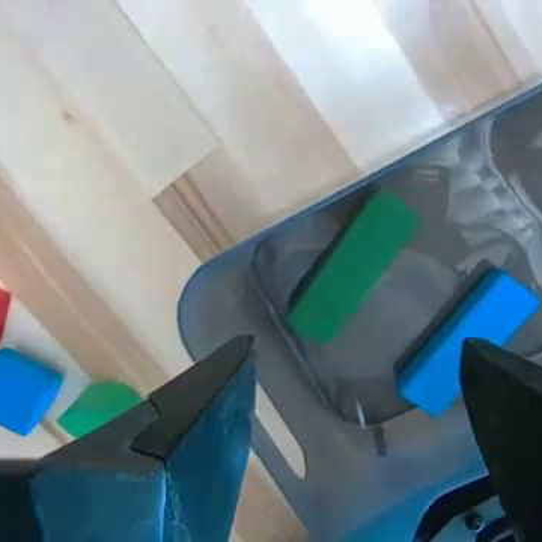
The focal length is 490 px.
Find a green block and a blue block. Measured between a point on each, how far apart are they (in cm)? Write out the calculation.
Green block: at (374, 238), depth ≈ 21.5 cm
Blue block: at (497, 307), depth ≈ 22.2 cm
Difference in the image plane ≈ 6.5 cm
Depth difference = 22.2 − 21.5 = 0.7 cm
Total distance = √(difference in the image plane² + depth difference²) = √(6.5² + 0.7²) = 6.5 cm
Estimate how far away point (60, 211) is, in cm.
23.3
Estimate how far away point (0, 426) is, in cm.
26.8
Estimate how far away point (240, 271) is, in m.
0.239
